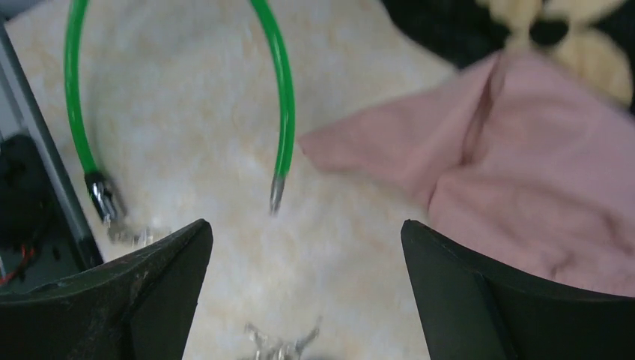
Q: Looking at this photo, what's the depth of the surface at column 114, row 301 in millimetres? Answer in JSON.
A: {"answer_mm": 75}
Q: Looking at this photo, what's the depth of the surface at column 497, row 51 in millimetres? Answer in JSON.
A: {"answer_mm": 317}
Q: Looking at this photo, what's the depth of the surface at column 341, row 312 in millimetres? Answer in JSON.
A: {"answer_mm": 308}
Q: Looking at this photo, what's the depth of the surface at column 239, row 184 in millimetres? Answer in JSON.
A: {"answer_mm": 344}
